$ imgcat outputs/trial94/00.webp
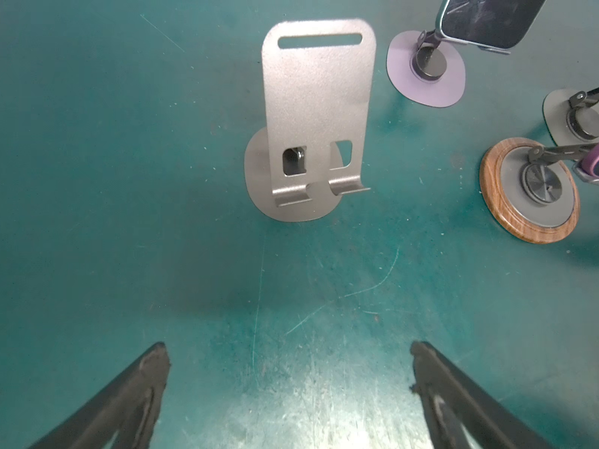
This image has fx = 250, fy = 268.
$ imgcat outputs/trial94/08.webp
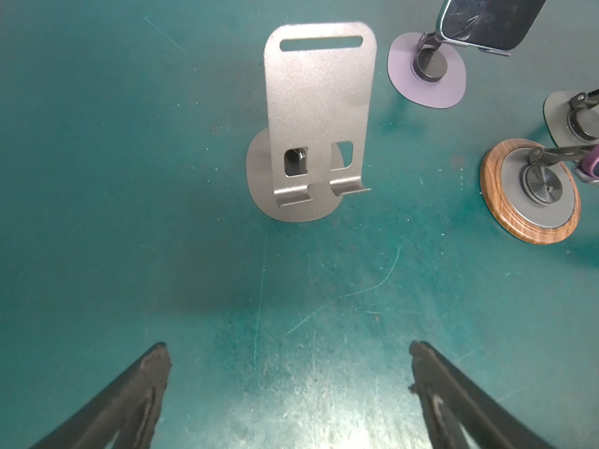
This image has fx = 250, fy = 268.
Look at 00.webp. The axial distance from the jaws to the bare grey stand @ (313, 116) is 3.2in.
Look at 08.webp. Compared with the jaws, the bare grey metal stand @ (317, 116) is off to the right.
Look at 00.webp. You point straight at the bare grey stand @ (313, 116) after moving 0.6in to the right and 2.9in up.
